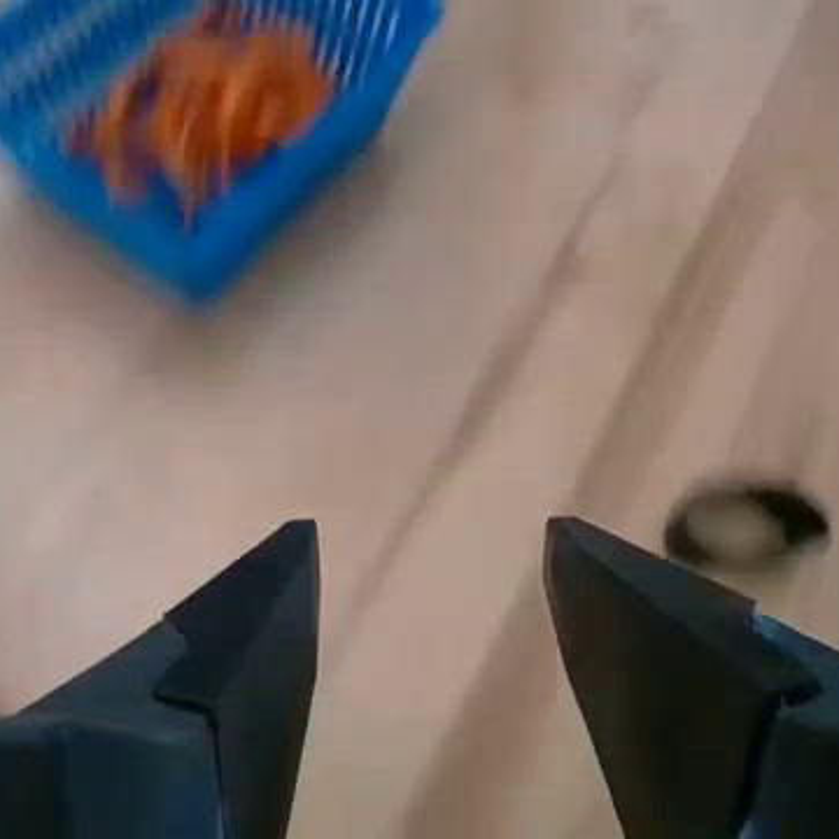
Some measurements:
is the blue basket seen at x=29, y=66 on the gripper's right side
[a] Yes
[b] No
b
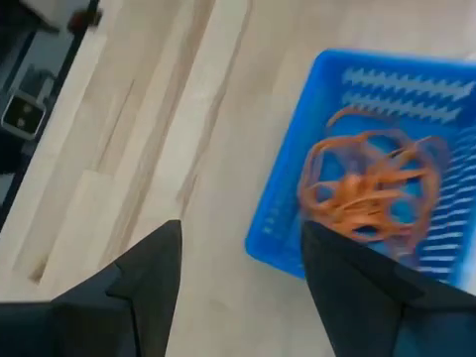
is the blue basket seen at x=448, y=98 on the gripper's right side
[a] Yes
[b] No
a
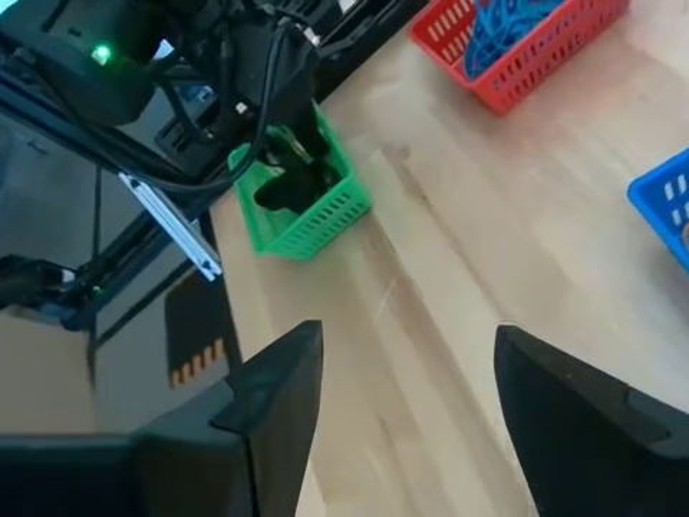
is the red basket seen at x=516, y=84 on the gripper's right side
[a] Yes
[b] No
a
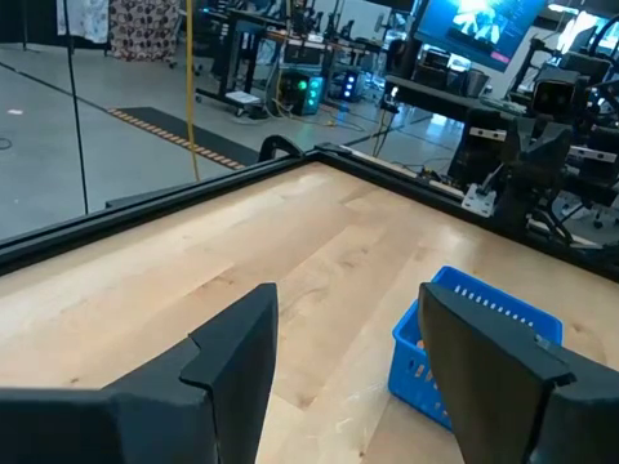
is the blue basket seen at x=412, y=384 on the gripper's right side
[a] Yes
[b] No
a
